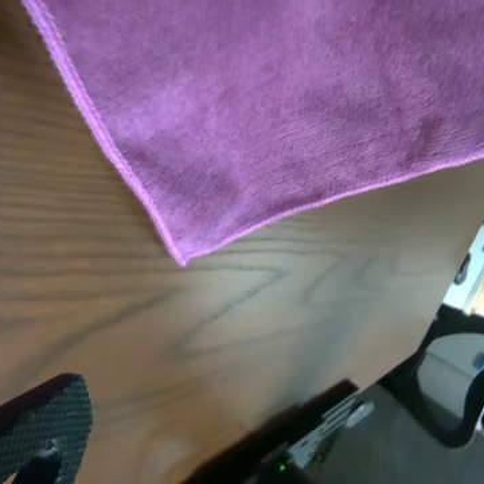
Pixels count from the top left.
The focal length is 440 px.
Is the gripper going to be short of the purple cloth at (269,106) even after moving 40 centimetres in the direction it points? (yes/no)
no
